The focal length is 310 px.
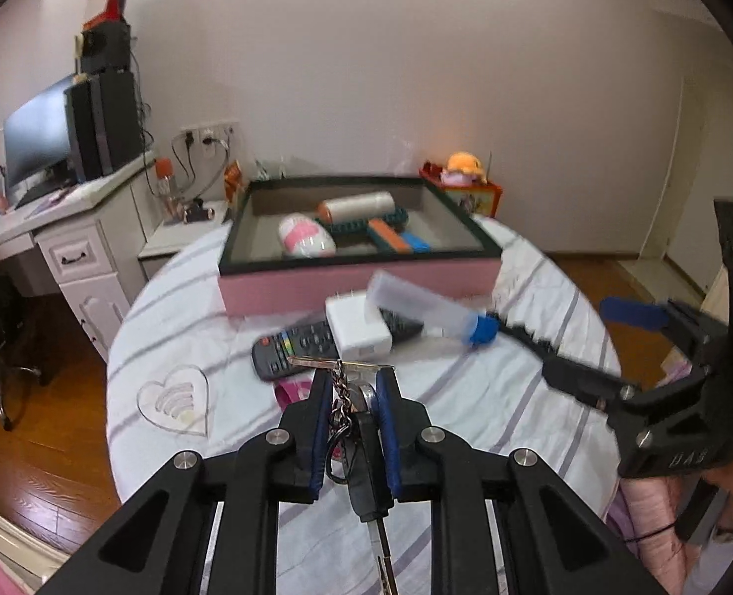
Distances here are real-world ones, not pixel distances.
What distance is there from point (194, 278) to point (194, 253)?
6.1cm

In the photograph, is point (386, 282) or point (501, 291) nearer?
point (386, 282)

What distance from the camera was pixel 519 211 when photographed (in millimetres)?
1498

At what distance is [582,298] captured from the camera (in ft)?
1.082

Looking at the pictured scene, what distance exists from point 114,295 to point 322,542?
0.984 metres

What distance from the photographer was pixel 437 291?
0.302 metres

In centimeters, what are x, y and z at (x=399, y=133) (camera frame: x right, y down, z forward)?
(14.5, -67.5, 112.7)

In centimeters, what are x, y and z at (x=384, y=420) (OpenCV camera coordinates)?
(0.6, 3.8, 9.0)

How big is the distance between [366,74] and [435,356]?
3.751 ft

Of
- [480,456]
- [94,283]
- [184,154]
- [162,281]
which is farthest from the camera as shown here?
[184,154]

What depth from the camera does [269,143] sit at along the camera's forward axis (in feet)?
3.453

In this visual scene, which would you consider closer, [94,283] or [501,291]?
[501,291]

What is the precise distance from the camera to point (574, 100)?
3.609 feet

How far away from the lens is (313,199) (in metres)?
0.438

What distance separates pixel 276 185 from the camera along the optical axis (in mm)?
416

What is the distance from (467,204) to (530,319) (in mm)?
1006

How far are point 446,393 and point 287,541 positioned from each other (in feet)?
0.506

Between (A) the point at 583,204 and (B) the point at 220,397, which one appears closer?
(B) the point at 220,397

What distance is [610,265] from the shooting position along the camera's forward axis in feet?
6.380

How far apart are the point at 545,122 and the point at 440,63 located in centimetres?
65.3

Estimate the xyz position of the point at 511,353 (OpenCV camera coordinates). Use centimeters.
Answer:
(13.3, 5.1, 25.4)

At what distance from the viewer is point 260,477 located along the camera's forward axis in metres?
0.060

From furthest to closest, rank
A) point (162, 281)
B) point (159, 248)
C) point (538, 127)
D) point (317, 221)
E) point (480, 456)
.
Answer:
point (538, 127) > point (159, 248) > point (317, 221) > point (162, 281) > point (480, 456)
